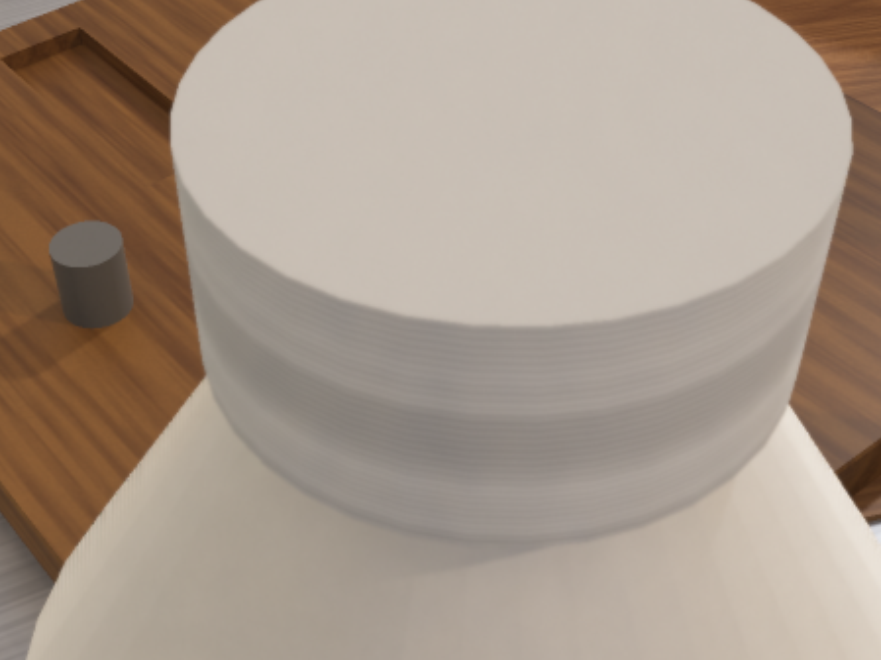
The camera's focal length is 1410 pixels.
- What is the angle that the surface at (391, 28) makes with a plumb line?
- roughly 90 degrees
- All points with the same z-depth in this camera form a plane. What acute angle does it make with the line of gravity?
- roughly 43 degrees
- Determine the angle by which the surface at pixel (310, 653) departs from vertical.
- roughly 31 degrees
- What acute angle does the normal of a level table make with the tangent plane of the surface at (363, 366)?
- roughly 0 degrees
